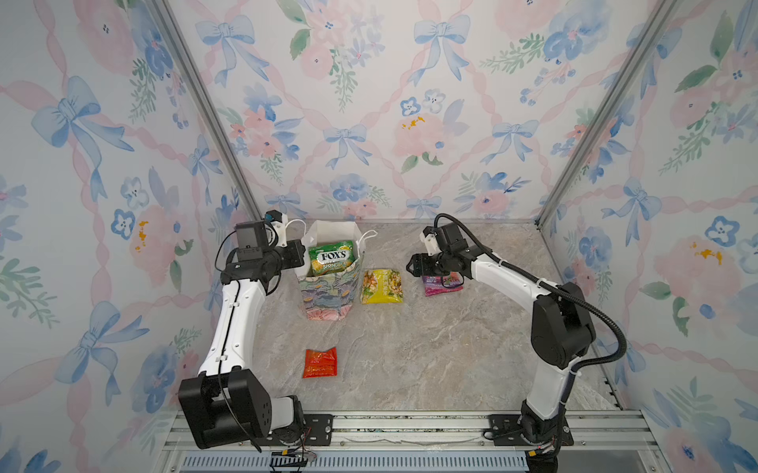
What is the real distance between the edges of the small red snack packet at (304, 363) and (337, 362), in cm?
9.5
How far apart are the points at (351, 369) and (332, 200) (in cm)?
65.6
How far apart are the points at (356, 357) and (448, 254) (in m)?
0.411
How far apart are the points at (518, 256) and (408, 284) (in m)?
0.444
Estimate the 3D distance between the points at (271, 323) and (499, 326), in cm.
72.9
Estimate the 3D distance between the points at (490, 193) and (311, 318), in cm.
82.1
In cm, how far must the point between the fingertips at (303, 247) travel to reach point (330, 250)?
8.2
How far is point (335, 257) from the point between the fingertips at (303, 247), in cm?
9.9
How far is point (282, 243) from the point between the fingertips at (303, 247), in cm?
10.7
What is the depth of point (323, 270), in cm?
84.7
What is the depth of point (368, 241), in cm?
116.5
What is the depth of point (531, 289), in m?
0.543
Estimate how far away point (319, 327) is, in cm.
93.5
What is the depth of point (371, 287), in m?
1.003
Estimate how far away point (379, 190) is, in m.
1.159
